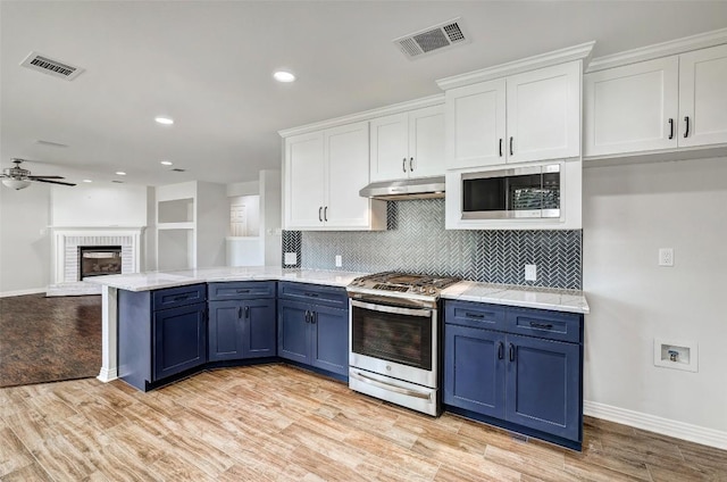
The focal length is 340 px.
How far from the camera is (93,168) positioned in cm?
598

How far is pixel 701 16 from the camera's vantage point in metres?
1.79

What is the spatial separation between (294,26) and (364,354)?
2.37m

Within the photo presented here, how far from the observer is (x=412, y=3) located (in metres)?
1.70

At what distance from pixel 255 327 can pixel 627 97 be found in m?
3.53

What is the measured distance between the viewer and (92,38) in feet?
6.50

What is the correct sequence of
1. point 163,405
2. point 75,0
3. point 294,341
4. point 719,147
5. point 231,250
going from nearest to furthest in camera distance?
point 75,0 < point 719,147 < point 163,405 < point 294,341 < point 231,250

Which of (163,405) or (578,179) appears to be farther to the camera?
(163,405)

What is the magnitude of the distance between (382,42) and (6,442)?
3467 mm

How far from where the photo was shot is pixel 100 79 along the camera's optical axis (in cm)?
251

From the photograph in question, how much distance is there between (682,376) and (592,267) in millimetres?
874

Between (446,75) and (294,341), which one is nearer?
(446,75)

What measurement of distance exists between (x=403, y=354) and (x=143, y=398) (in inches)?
85.5

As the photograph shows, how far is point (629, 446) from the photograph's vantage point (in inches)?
86.2

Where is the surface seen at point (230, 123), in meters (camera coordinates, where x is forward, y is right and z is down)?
(3.54, -1.39, -1.22)

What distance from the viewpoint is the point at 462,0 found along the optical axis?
1.68 m

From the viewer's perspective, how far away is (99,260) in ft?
26.3

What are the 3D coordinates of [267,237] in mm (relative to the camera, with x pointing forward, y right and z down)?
(5613, -1580, -65)

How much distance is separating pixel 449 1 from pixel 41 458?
136 inches

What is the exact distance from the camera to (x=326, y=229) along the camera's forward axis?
3.52 m

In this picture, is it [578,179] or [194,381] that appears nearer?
[578,179]

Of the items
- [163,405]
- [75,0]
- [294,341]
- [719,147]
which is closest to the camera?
[75,0]

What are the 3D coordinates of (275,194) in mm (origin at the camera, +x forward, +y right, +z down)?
(5934, -1532, -801)
